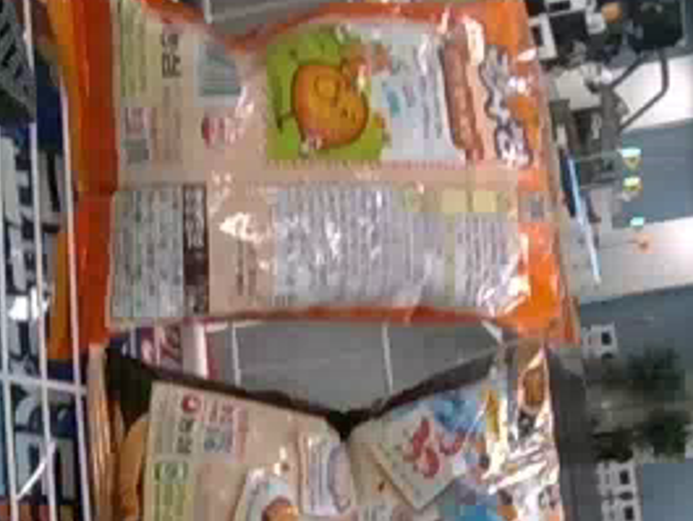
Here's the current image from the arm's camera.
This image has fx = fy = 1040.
(1) Which one is deeper in the image, point column 401, row 48 or point column 197, row 485?
a. point column 197, row 485 b. point column 401, row 48
Solution: b. point column 401, row 48
(2) From the camera, how far is point column 234, row 95?
a. 8 inches b. 17 inches
Solution: b. 17 inches
(3) Point column 87, row 284 is how far from point column 458, row 90?
a. 16 inches b. 7 inches c. 34 inches
Solution: b. 7 inches
(4) What's the distance to point column 87, row 284 from the camera position?
a. 17 inches b. 30 inches
Solution: a. 17 inches
(5) Camera-to-point column 458, row 90 range?
a. 18 inches b. 9 inches c. 4 inches d. 38 inches
Solution: a. 18 inches
(6) Guess how far point column 495, row 417 is from the lens.
a. 11 inches b. 7 inches c. 17 inches
Solution: c. 17 inches
(7) Give the depth of point column 351, row 462 relative to the camera.
a. 9 inches b. 33 inches c. 17 inches d. 5 inches
Solution: c. 17 inches
